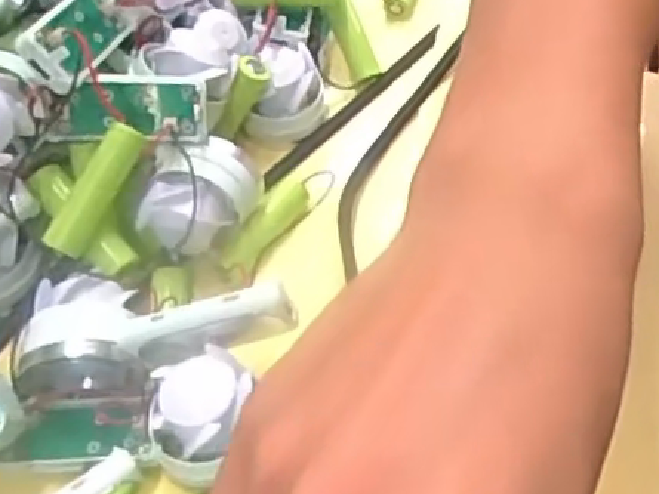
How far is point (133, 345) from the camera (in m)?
0.295
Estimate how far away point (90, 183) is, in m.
0.320
